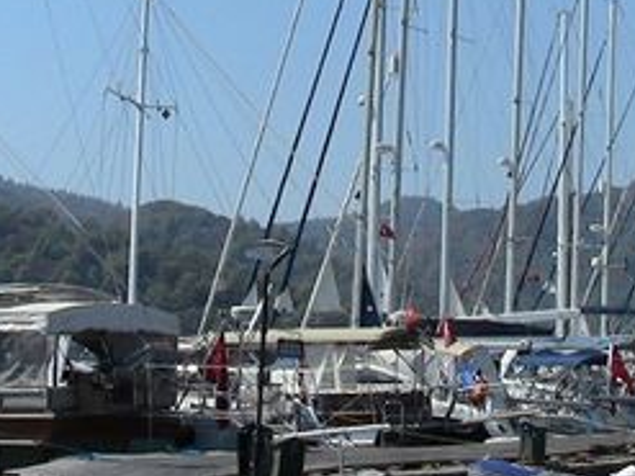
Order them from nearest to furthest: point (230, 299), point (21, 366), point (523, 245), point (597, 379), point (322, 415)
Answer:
point (21, 366)
point (322, 415)
point (597, 379)
point (523, 245)
point (230, 299)

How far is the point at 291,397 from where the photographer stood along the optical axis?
36.2m

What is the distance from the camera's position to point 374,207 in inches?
1643

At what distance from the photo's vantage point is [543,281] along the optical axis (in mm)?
61526

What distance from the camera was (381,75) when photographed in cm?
4152

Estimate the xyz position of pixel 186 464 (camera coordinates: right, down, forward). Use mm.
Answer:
(-2161, 3719, 27625)

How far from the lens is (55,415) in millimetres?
30266

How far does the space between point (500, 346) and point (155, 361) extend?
10468 mm

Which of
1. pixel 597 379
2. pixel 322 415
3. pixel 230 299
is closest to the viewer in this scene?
pixel 322 415

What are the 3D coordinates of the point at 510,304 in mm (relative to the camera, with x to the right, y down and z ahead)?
(6201, 2145, 54548)

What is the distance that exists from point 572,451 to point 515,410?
754 centimetres

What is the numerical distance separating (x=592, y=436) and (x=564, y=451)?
12.1ft

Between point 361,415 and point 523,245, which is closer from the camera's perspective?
point 361,415

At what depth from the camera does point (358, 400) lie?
37182mm

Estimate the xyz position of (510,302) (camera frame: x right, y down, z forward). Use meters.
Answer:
(6.21, 2.06, 54.61)

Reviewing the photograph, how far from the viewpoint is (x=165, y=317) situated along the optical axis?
110 ft

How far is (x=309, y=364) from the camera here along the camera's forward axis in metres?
45.4

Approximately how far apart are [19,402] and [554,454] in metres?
10.3

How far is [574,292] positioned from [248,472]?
32.5 meters

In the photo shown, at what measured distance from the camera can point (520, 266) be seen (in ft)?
209

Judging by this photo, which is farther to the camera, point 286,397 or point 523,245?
point 523,245

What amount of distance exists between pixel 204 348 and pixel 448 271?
34.2ft

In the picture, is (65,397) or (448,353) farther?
(448,353)
